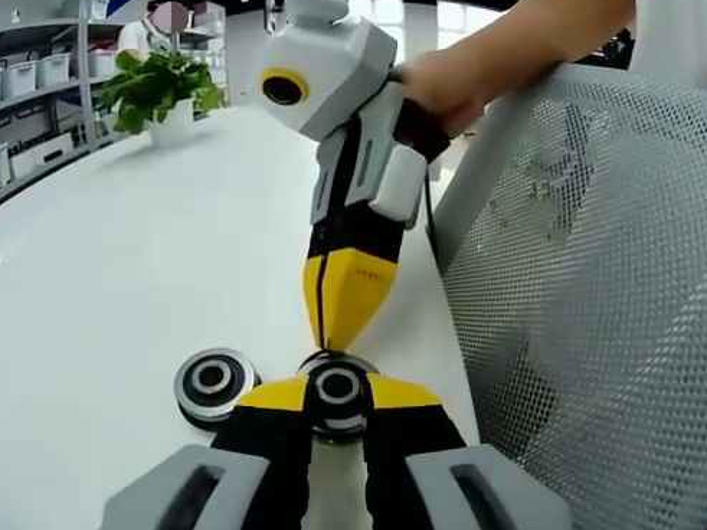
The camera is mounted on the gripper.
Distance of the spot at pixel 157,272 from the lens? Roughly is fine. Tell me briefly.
It's about 220 millimetres away.
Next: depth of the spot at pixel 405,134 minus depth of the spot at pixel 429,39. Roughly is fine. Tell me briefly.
Something like -4108 millimetres.
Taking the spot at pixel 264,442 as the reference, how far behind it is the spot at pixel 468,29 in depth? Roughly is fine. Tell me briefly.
About 4006 millimetres.
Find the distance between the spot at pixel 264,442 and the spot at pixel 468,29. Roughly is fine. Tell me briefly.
Close to 6297 millimetres.
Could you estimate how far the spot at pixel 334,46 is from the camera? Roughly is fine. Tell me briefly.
Its depth is about 119 millimetres.
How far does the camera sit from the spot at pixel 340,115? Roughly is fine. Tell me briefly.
That's 159 millimetres.
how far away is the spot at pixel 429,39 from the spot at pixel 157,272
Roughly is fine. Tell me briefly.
5902 millimetres
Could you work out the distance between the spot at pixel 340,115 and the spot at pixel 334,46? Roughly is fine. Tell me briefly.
It's about 45 millimetres.
